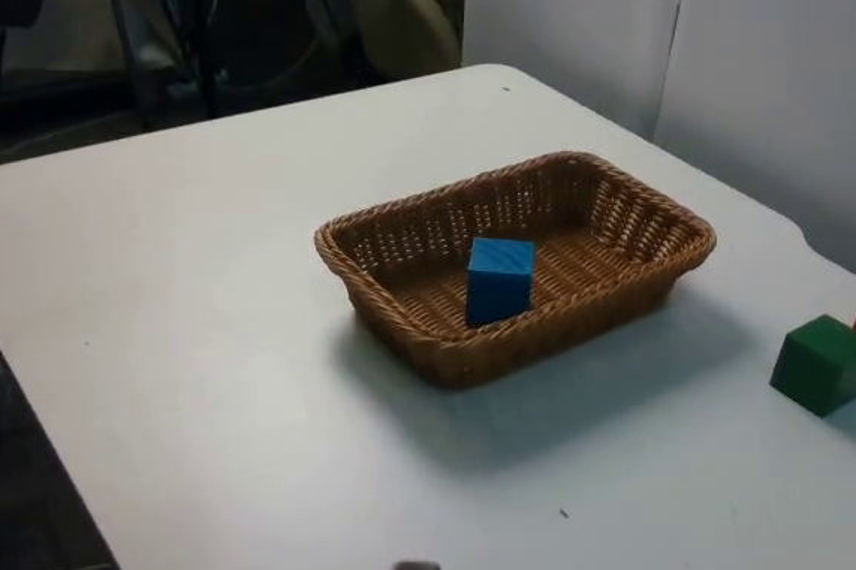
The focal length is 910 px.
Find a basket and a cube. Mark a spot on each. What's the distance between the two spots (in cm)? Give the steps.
Basket: pixel (433, 335), depth ≈ 63.1 cm
Cube: pixel (502, 277), depth ≈ 70.0 cm
Gap in the image plane ≈ 7.0 cm
Depth gap = 70.0 − 63.1 = 6.9 cm
Total distance = √(gap in the image plane² + depth gap²) = √(7.0² + 6.9²) = 9.8 cm
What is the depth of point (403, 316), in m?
0.650
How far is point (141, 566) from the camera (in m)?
0.545
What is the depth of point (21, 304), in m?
0.733
